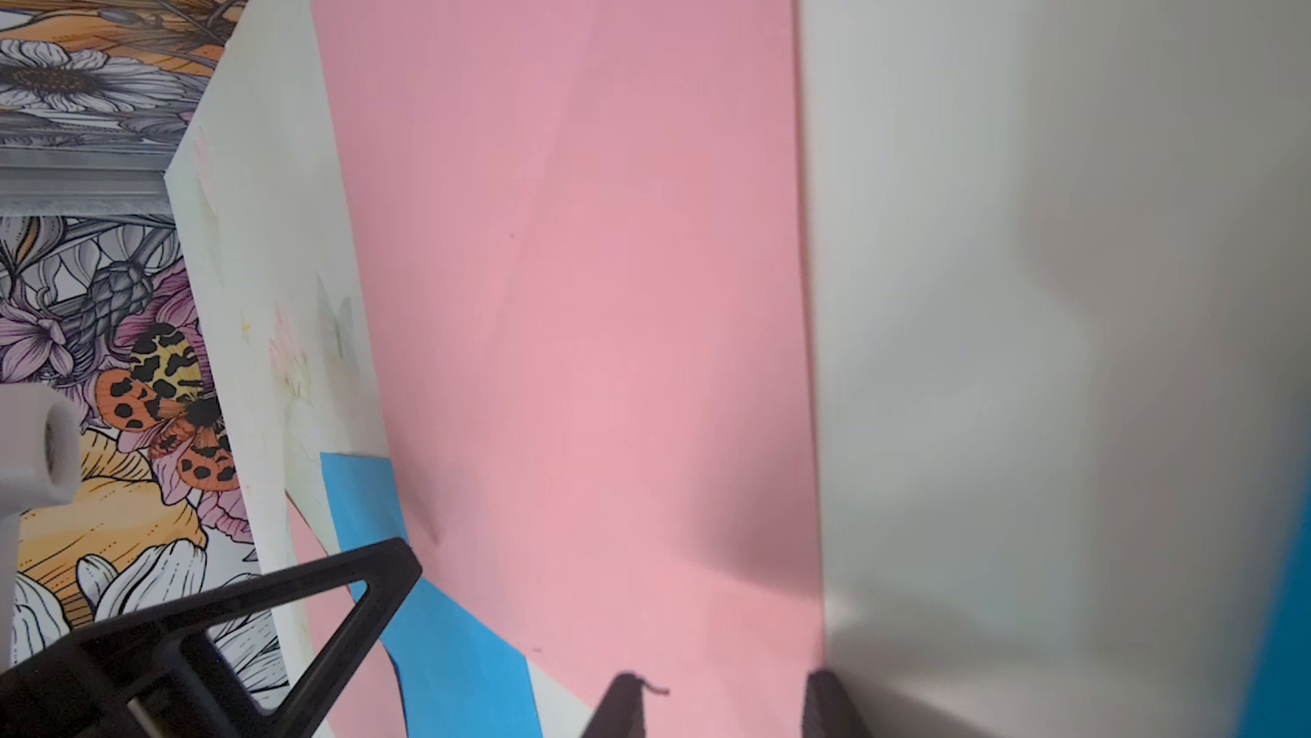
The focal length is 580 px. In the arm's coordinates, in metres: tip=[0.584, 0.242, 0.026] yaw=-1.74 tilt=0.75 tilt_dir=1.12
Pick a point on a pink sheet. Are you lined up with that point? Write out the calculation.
Pink sheet: pixel (557, 40)
Where the gripper would land, going straight down: (775, 647)
Gap right in the picture ≈ -0.051 m
Gap up in the picture ≈ 0.098 m
Picture right, in the arm's axes = (cos(yaw), sin(yaw)) = (cos(-1.74), sin(-1.74)) = (-0.168, -0.986)
Picture up, in the arm's axes = (-sin(yaw), cos(yaw)) = (0.986, -0.168)
Move = gap right * picture right + gap up * picture up = -0.051 * (-0.168, -0.986) + 0.098 * (0.986, -0.168) = (0.105, 0.034) m
New position = tip + move = (0.584, 0.242) + (0.105, 0.034) = (0.689, 0.276) m
Distance to move = sqrt(0.105^2 + 0.034^2) = 0.110 m
Lined up (within 0.02 m)? 0.110 >= 0.02, so no
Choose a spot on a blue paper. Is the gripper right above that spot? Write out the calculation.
Blue paper: pixel (464, 677)
Where the gripper would land, going straight down: (775, 647)
Gap right in the picture ≈ -0.141 m
Gap up in the picture ≈ -0.092 m
Picture right, in the arm's axes = (cos(yaw), sin(yaw)) = (cos(-1.74), sin(-1.74)) = (-0.168, -0.986)
Picture up, in the arm's axes = (-sin(yaw), cos(yaw)) = (0.986, -0.168)
Move = gap right * picture right + gap up * picture up = -0.141 * (-0.168, -0.986) + (-0.092) * (0.986, -0.168) = (-0.067, 0.154) m
New position = tip + move = (0.584, 0.242) + (-0.067, 0.154) = (0.517, 0.396) m
Distance to move = sqrt((-0.067)^2 + 0.154^2) = 0.168 m
Lined up (within 0.02 m)? 0.168 >= 0.02, so no
